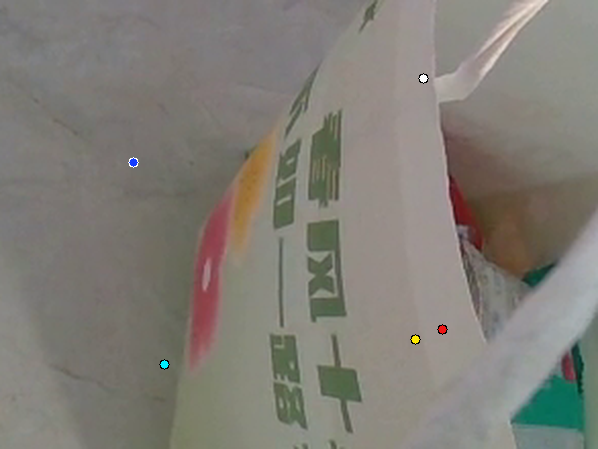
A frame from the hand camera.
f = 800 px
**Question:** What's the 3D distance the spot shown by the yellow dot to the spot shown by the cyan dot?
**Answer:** about 0.254 meters

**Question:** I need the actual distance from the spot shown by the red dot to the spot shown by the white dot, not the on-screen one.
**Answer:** about 0.037 meters

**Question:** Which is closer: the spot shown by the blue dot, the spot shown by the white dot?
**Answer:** the spot shown by the white dot

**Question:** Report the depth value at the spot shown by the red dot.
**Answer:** about 0.107 meters

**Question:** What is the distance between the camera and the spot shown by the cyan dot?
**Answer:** about 0.351 meters

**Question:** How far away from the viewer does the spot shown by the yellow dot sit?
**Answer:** about 0.112 meters

